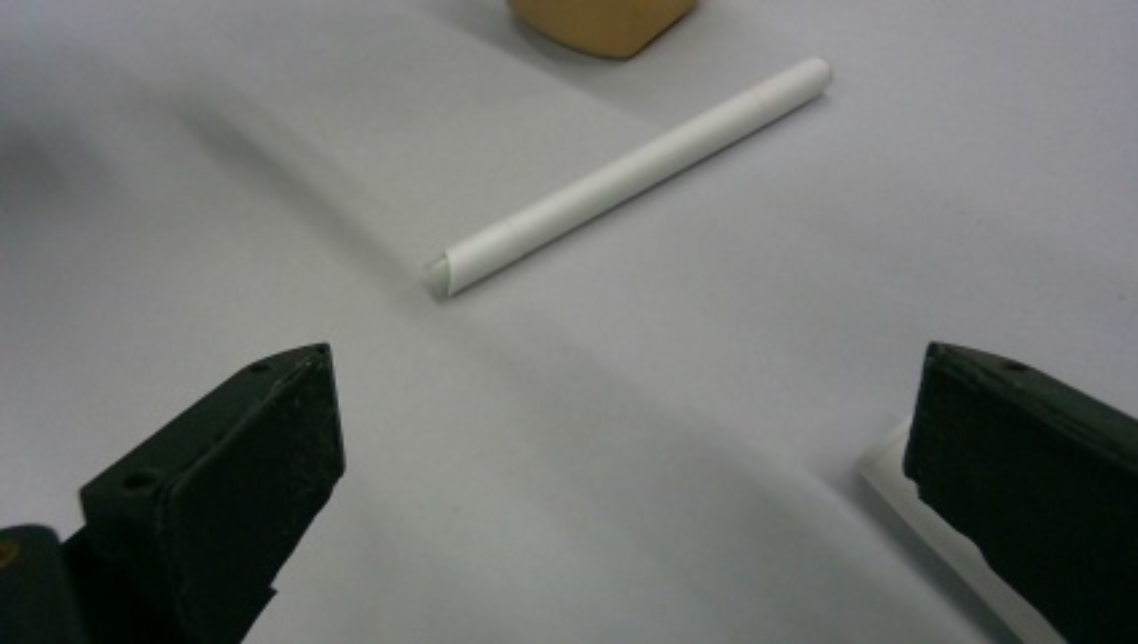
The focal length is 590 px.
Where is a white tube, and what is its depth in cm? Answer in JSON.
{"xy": [495, 248], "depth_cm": 17.2}
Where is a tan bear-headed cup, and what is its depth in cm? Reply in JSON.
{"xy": [605, 28], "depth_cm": 20.6}
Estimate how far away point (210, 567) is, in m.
0.061
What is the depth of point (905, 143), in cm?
18.1
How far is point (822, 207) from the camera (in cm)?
17.3
